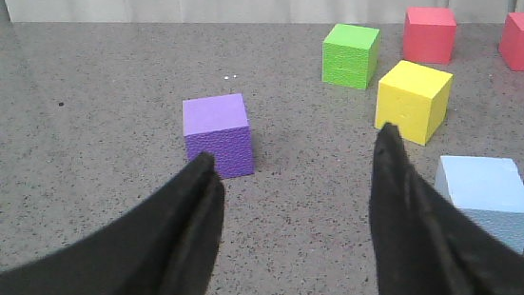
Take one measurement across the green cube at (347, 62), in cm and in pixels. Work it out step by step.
Real size ≈ 8.0 cm
Endpoints: (345, 85), (353, 26)
Size in the image = √((353 − 345)² + (85 − 26)²) = 60 px
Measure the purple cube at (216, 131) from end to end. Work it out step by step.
Real size ≈ 8.0 cm
Endpoints: (212, 97), (222, 177)
Size in the image = √((222 − 212)² + (177 − 97)²) = 81 px
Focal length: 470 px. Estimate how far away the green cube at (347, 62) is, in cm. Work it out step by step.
Distance from the camera = focal length × real size / size in the image = 470 × 8.0 / 60 = 62.7 cm
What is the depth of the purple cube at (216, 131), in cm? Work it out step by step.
Distance from the camera = focal length × real size / size in the image = 470 × 8.0 / 81 = 46.4 cm
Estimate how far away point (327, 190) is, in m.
0.448
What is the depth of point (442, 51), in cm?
64.7
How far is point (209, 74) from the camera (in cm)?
64.0
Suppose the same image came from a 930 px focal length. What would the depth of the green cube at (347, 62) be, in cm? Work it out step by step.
Distance from the camera = focal length × real size / size in the image = 930 × 8.0 / 60 = 124.0 cm
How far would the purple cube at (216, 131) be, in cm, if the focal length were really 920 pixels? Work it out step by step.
Distance from the camera = focal length × real size / size in the image = 920 × 8.0 / 81 = 90.9 cm
